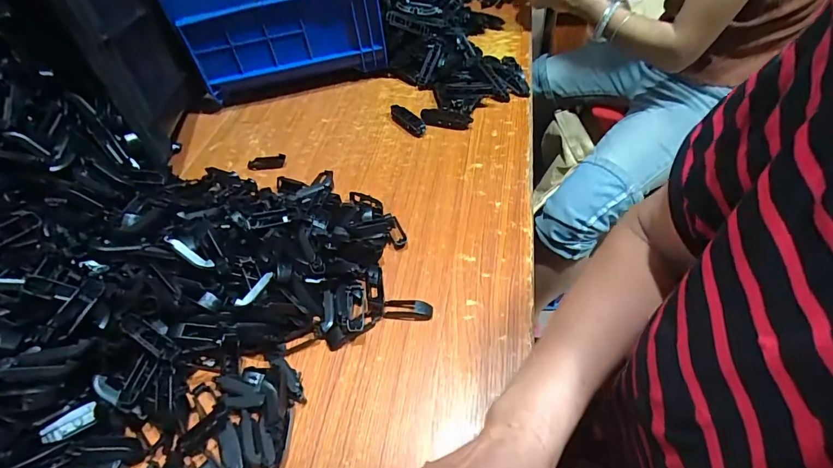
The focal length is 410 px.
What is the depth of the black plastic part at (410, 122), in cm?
63.3
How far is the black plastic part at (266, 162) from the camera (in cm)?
60.5
